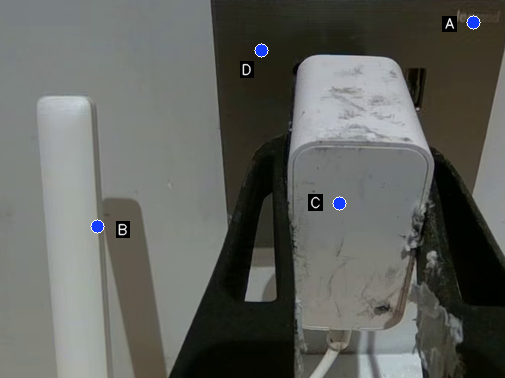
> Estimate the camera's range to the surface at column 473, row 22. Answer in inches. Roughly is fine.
5 inches
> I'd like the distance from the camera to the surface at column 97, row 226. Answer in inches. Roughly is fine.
5 inches
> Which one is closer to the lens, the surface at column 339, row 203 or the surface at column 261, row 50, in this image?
the surface at column 339, row 203
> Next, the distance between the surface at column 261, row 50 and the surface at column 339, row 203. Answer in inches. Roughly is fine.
2 inches
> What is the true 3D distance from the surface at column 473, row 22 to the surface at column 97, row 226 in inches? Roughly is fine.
5 inches
